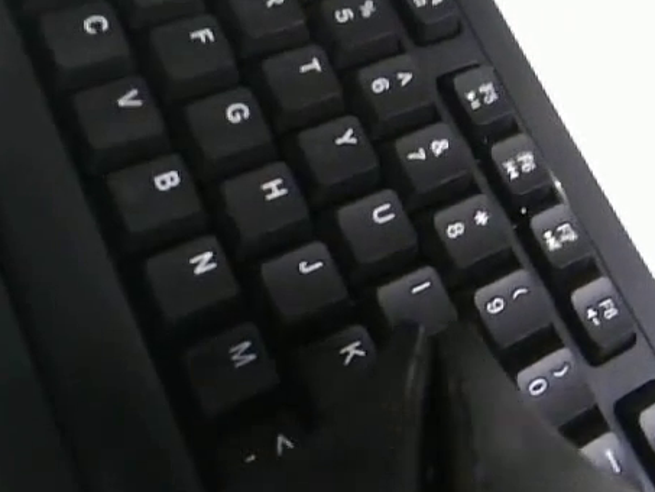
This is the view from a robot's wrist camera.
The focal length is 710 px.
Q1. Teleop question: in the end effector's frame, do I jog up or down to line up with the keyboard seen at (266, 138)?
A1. up

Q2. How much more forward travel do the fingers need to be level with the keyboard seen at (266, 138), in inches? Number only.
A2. 1.9

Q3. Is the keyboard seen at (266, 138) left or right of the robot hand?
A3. left

